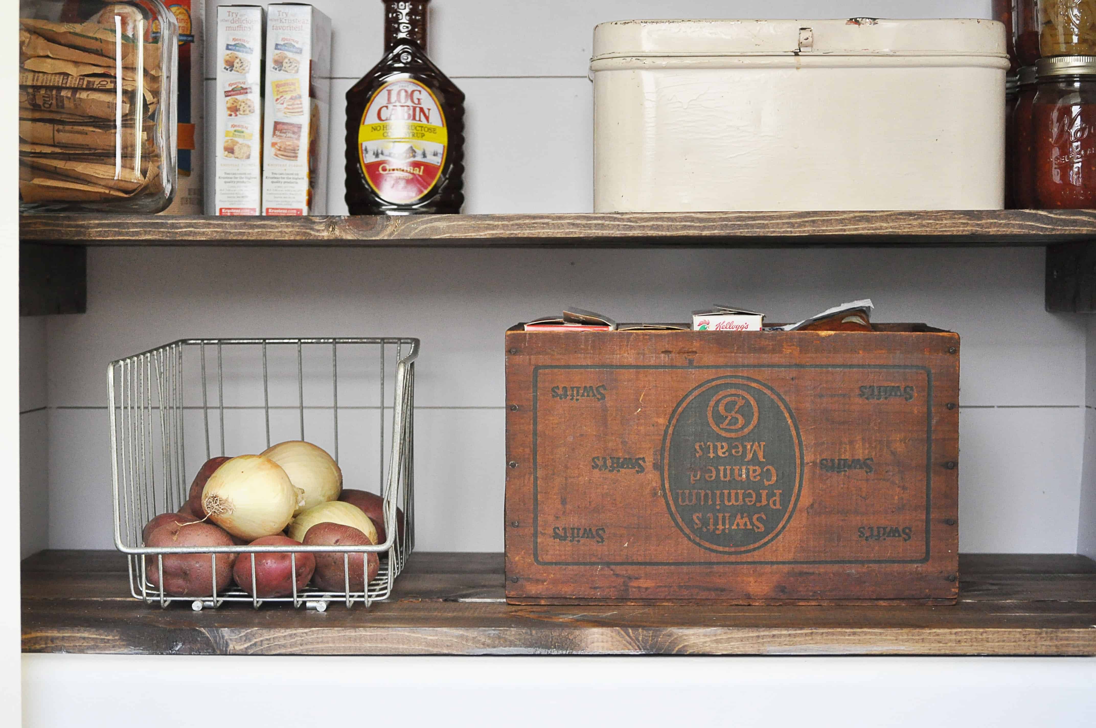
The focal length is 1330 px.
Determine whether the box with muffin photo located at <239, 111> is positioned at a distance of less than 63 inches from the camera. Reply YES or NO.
YES
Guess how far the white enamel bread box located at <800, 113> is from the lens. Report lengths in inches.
Estimated at 39.9 inches.
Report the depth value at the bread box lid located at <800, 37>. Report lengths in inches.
39.5 inches or so.
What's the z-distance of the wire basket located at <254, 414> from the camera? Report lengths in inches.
Close to 48.2 inches.
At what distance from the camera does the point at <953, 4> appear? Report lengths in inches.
I'd estimate 46.1 inches.
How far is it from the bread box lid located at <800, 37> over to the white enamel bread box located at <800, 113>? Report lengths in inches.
Somewhere around 2.2 inches.
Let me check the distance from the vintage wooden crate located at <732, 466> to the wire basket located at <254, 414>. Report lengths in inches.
The distance is about 18.6 inches.
